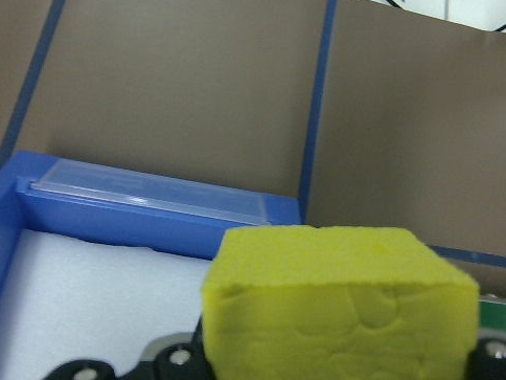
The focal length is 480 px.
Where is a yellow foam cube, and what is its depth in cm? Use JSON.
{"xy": [306, 302], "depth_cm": 10.3}
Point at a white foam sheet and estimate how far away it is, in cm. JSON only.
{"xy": [78, 298], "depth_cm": 32.9}
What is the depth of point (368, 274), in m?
0.106
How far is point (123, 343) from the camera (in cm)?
32.7
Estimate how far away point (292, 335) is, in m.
0.104
